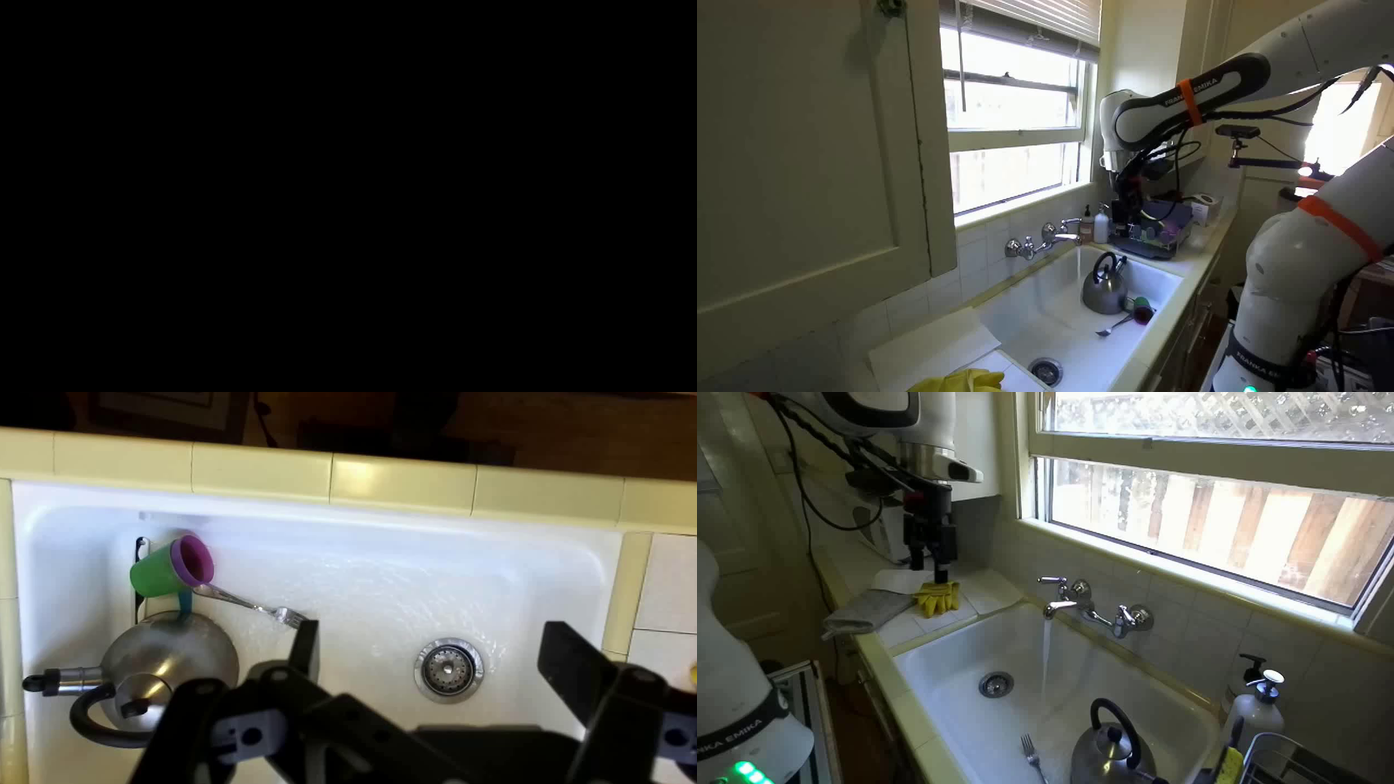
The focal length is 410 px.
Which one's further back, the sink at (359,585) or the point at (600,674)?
sink at (359,585)
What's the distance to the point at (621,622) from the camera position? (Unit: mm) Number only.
485
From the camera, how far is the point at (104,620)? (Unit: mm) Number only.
646
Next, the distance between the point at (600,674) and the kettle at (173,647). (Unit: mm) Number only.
568
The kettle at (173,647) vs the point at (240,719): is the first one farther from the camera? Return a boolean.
True
